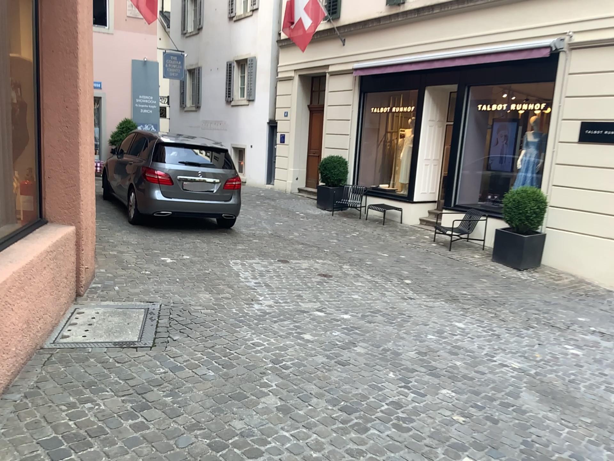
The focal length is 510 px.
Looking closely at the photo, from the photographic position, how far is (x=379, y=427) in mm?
2824

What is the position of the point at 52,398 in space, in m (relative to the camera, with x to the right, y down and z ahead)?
(-1.34, 0.90, 2.76)

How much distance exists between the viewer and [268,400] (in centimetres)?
296

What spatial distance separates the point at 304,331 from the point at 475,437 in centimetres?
172

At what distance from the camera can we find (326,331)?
14.3 ft

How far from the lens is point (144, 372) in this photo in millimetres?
3197

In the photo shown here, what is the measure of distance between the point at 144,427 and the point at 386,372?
5.71 ft

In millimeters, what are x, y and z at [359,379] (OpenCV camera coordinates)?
(386, 992, 3430)

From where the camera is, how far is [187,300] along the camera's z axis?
4.72m

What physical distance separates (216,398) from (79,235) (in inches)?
94.4

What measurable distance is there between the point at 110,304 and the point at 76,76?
1.94 m

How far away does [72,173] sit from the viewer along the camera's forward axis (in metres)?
4.42

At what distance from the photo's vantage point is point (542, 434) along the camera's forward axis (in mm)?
3010

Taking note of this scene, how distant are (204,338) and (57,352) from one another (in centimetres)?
99

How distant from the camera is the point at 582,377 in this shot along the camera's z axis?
414cm

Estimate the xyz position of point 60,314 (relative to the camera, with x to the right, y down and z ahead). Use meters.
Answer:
(-1.87, 0.65, 3.96)

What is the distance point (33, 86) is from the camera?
167 inches
